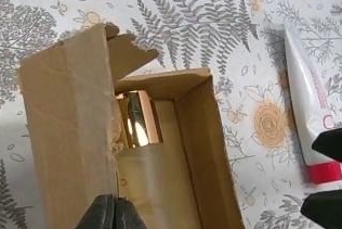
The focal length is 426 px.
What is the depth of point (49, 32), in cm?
30.8
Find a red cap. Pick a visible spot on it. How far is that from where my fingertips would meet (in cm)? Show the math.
Where the fingertips would meet: pixel (115, 209), depth: about 14.9 cm
Red cap: pixel (326, 172), depth: about 39.6 cm
Ahead = object depth - fingertip depth = 39.6 - 14.9 = 24.7 cm
Right of the fingertips: about 19.6 cm
Down from the fingertips: about -0.4 cm
Distance = sqrt(ahead^2 + right^2 + down^2) = sqrt(24.7^2 + 19.6^2 + (-0.4)^2) = 31.5 cm
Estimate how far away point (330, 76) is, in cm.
45.7
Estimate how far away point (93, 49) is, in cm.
15.6
